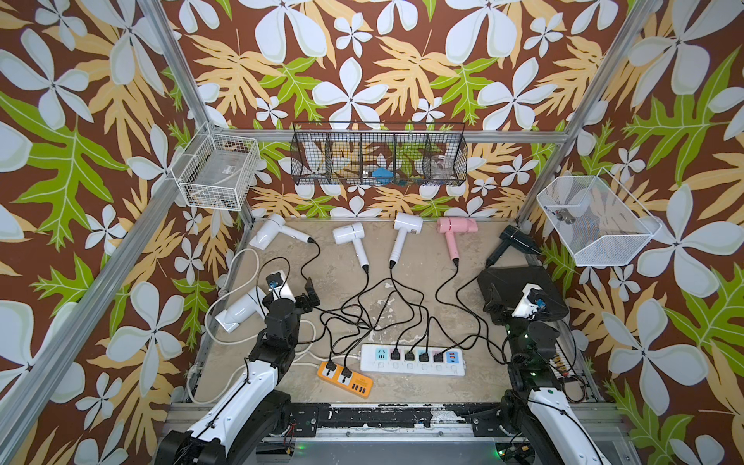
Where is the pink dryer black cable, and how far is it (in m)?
(424, 357), 0.814 m
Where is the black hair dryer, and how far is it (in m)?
(519, 239), 1.115 m
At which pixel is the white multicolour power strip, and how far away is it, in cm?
(374, 357), 83.8 cm
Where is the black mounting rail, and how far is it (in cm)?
(484, 420), 74.9 cm
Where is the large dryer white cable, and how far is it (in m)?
(209, 333), 0.918 m
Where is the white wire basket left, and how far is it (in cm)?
(210, 170), 87.1 cm
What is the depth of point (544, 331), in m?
0.618
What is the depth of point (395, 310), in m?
0.972
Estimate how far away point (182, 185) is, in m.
0.751
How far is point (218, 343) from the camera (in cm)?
88.9
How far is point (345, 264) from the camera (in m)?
1.086
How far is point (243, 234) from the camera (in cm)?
124.2
